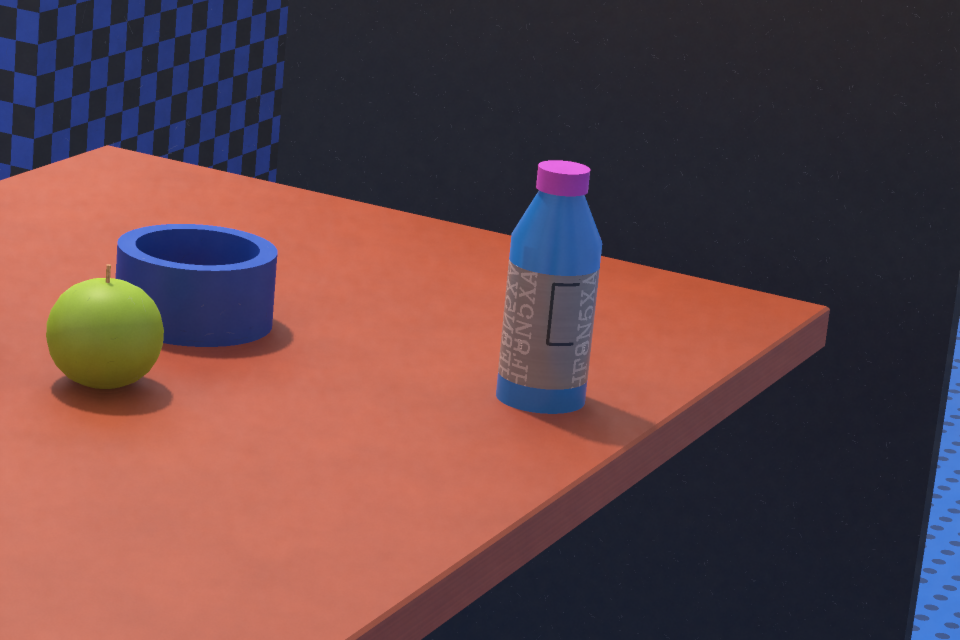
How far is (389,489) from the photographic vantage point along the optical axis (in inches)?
58.94

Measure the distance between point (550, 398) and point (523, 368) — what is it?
0.077ft

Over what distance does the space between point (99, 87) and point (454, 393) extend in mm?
1640

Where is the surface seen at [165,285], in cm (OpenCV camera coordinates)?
(-18.8, -2.1, 168.1)

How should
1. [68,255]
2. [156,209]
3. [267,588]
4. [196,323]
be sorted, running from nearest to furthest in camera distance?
[267,588]
[196,323]
[68,255]
[156,209]

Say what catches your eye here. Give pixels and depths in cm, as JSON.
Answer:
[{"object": "bottle", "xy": [551, 296], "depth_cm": 161.2}]

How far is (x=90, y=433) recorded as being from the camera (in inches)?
60.47

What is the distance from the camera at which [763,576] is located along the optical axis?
2278mm

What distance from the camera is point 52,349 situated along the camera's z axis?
5.209 feet

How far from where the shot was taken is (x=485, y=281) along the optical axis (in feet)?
6.14

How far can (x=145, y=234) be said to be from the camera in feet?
5.70

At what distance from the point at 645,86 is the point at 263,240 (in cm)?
55.9

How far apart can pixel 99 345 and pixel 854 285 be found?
792 millimetres

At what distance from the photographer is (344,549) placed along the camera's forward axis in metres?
1.41

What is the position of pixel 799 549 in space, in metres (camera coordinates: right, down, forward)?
(0.256, 0.184, 2.258)

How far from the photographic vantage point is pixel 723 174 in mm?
2210

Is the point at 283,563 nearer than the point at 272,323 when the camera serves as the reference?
Yes

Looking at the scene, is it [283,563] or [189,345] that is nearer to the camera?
[283,563]
